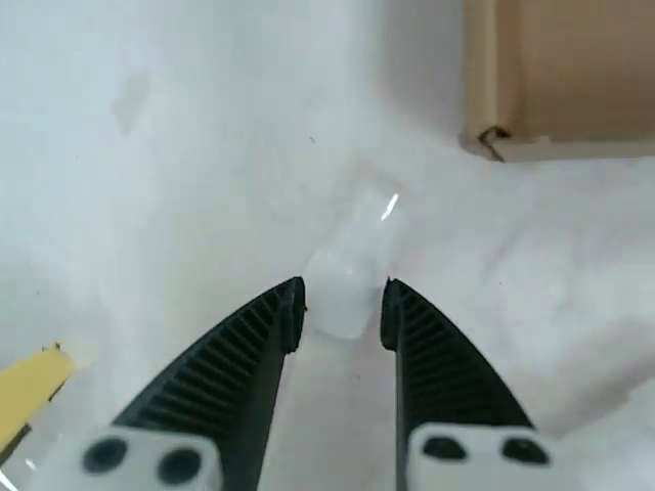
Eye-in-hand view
| real distance point <555, 324> to point <87, 206> (m) | 0.19 |
| d(point <268, 14>, point <58, 222>) (m) | 0.13 |
| depth order point <58, 222> vs point <346, 95> - farther | point <58, 222> |
| point <457, 82> distance from viewpoint (m) | 0.15 |
